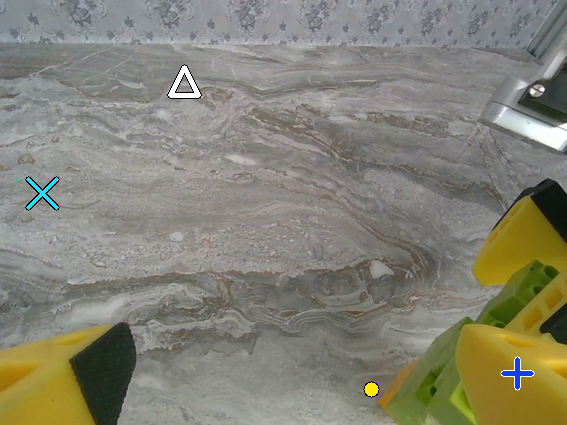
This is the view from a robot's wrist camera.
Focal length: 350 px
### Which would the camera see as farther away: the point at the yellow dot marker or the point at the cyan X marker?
the point at the cyan X marker

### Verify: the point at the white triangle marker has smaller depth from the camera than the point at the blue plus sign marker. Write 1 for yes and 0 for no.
0

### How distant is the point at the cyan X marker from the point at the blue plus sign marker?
353 millimetres

